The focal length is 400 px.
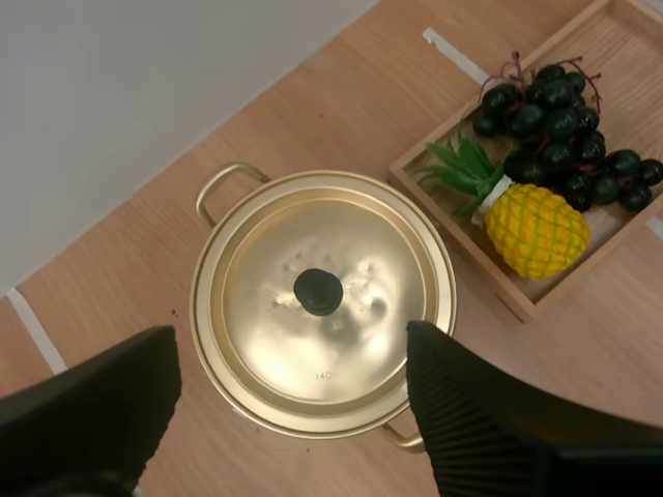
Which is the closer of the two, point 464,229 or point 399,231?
point 399,231

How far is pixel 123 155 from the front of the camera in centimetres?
32.8

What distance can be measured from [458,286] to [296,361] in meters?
0.146

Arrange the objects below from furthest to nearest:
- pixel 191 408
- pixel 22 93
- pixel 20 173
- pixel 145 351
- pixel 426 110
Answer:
pixel 426 110 > pixel 191 408 > pixel 20 173 > pixel 22 93 > pixel 145 351

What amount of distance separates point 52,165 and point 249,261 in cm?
16.3

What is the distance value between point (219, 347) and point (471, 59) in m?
0.330

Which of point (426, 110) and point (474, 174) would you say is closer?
point (474, 174)

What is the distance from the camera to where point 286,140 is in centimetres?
36.8

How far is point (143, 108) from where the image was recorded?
0.305 metres

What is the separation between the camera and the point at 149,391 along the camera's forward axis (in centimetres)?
10.0

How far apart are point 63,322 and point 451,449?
373mm

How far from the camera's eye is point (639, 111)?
0.332 metres

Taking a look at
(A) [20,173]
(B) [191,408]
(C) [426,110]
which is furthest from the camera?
(C) [426,110]

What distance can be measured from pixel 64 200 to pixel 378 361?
0.278m

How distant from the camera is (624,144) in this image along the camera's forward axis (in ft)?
1.071

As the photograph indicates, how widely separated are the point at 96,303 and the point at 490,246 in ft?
1.102

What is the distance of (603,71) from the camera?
343mm

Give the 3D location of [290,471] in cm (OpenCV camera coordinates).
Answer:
(-3.6, 16.8, 30.0)

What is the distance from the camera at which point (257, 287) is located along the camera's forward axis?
26.5 centimetres

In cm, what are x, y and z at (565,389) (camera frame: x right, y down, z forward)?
(16.7, 10.5, 29.4)

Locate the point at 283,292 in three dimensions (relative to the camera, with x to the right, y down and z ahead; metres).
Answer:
(-0.036, 0.029, 0.261)

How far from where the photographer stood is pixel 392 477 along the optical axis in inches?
11.46

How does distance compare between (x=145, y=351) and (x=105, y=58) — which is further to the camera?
(x=105, y=58)
